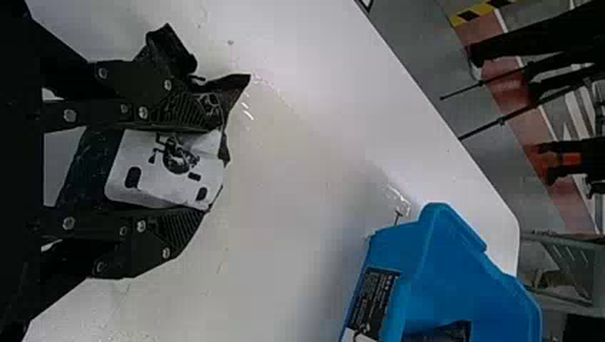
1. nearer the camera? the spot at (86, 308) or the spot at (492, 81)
the spot at (86, 308)
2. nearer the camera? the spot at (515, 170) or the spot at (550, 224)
the spot at (515, 170)
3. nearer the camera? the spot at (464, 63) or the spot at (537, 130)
the spot at (464, 63)
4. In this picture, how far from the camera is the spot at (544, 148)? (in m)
3.12 m
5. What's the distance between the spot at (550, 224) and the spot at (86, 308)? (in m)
3.91 m
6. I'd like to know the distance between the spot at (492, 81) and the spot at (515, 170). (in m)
0.79 m
